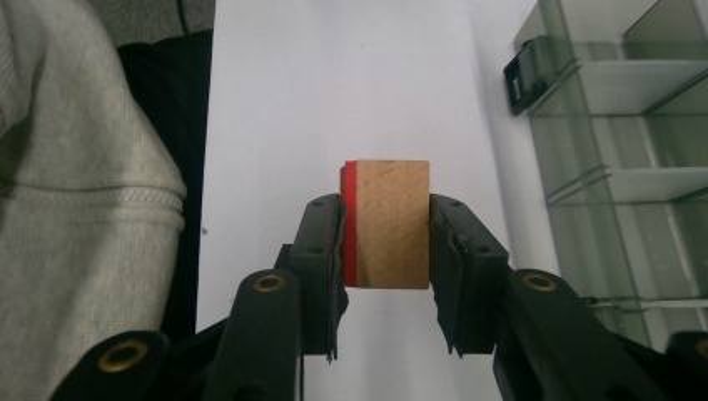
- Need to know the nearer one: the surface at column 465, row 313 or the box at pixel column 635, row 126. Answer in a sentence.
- The surface at column 465, row 313 is in front.
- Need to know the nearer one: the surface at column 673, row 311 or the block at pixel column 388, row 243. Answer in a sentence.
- The block at pixel column 388, row 243 is in front.
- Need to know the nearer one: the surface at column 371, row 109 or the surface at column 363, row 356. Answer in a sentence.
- The surface at column 363, row 356 is in front.
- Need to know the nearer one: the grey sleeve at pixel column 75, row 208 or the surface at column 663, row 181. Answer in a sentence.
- The surface at column 663, row 181 is in front.
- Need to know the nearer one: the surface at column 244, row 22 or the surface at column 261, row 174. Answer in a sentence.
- The surface at column 261, row 174 is in front.
